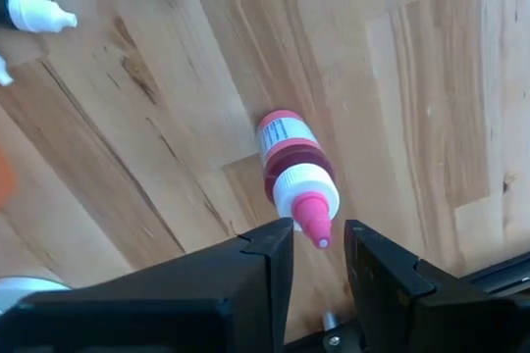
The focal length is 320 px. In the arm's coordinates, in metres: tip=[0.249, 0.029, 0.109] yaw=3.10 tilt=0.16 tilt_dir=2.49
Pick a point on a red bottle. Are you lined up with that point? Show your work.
Red bottle: at (289, 158)
Spot straight below the gripper: (317, 214)
Gap right in the image ≈ -0.006 m
Gap up in the image ≈ 0.009 m
Image right, in the arm's axes = (cos(yaw), sin(yaw)) = (cos(3.10), sin(3.10)) = (-0.999, 0.042)
Image up, in the arm's axes = (-sin(yaw), cos(yaw)) = (-0.042, -0.999)
Move = gap right × image right + gap up × image up = -0.006 × (-0.999, 0.042) + 0.009 × (-0.042, -0.999) = (0.006, -0.009) m
Target = tip + move = (0.249, 0.029) + (0.006, -0.009) = (0.255, 0.020) m
Distance to move = √(0.006² + (-0.009)²) = 0.011 m
Lined up (within 0.02 m)? 0.011 < 0.02, so yes
